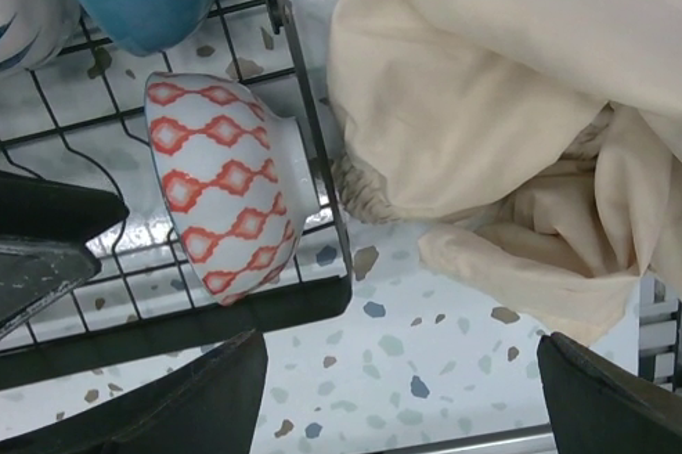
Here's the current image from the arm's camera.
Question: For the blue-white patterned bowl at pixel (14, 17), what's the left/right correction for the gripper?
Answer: left 0.155 metres

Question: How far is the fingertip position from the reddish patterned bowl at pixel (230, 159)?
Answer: ~0.124 metres

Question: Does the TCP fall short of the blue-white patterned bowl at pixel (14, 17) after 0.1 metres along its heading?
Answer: yes

